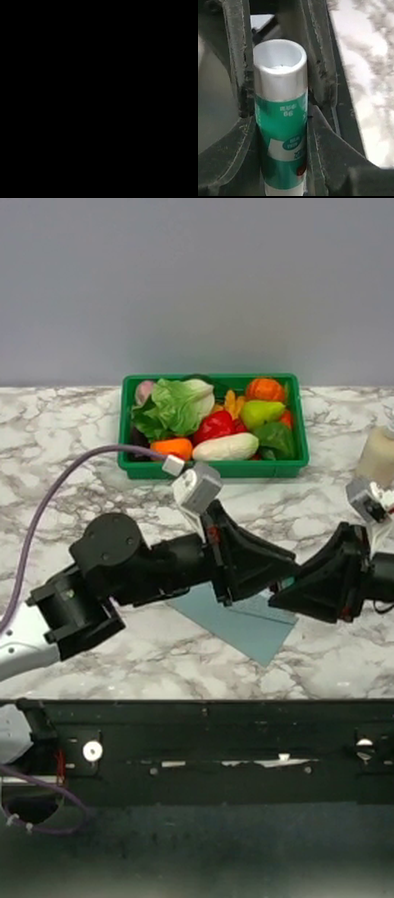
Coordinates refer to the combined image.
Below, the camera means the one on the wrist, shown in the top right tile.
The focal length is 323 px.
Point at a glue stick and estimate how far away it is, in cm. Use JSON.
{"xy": [278, 77], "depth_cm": 10.0}
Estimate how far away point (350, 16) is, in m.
0.666
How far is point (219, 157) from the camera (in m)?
0.087
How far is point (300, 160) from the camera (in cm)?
12.5
